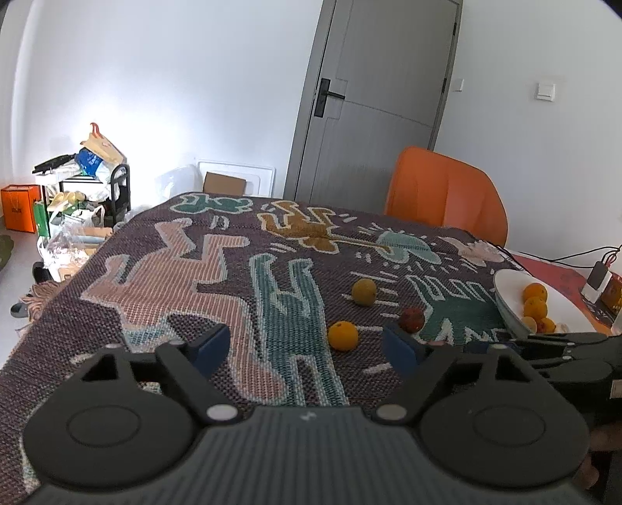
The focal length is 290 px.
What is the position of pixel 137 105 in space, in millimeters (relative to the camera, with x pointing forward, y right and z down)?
(1329, -1021, -925)

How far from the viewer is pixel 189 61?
1258mm

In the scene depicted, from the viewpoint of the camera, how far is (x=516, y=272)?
35.8 cm

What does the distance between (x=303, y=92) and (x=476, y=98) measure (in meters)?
0.99

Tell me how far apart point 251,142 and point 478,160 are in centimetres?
126.0

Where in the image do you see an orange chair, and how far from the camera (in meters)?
(443, 194), 0.828 meters

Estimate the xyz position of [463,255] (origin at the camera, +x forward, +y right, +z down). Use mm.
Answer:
(453, 273, -8)

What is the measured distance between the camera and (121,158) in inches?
53.97

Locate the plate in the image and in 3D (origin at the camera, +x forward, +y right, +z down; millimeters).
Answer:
(505, 283), at (336, 277, 33)

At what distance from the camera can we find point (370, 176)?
173.0 centimetres

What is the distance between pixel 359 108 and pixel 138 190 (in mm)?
1453

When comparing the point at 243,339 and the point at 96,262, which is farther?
the point at 96,262

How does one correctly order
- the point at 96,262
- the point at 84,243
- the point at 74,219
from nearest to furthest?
the point at 96,262 → the point at 84,243 → the point at 74,219

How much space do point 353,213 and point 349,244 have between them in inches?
5.91

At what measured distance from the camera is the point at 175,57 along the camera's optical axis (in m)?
1.23

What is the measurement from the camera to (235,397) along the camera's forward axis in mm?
168

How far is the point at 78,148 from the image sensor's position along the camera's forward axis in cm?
136.6

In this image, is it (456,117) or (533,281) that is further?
(456,117)

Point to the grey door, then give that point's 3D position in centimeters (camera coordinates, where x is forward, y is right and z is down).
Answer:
[373, 97], at (148.6, 38.5, -96.0)

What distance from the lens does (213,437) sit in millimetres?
49
